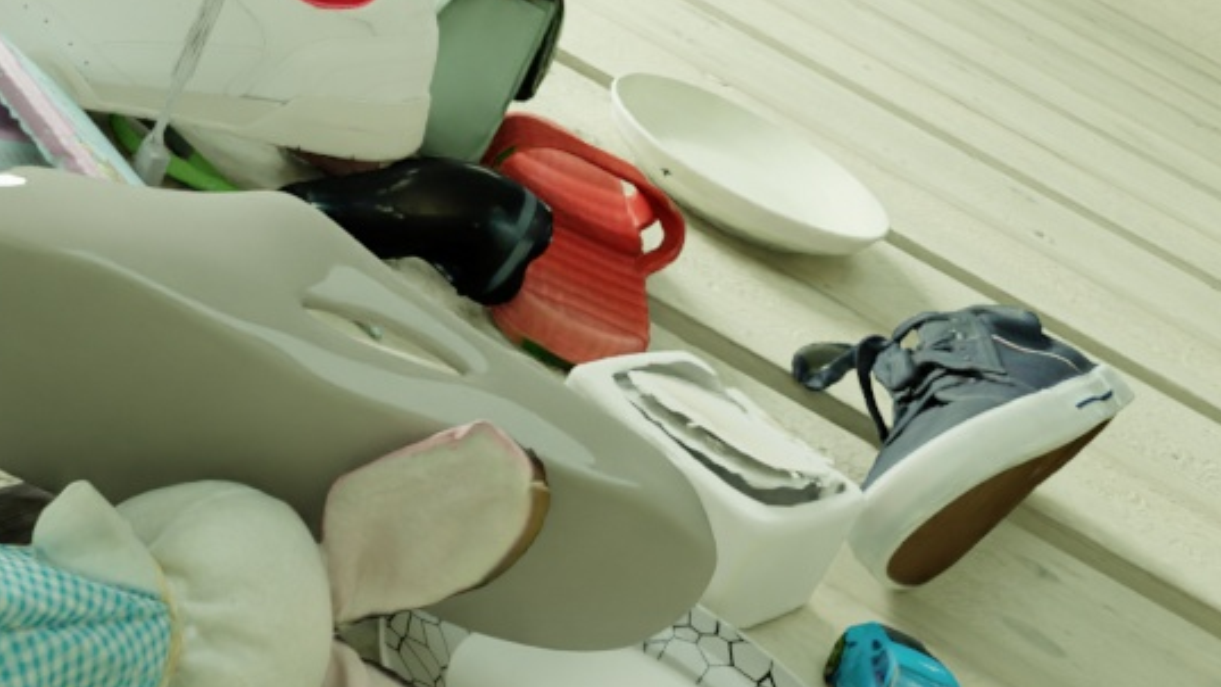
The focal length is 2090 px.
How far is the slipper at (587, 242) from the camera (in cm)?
101.3
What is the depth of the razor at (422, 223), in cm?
88.9
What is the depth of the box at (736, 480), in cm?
80.0
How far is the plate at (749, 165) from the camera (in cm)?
122.8
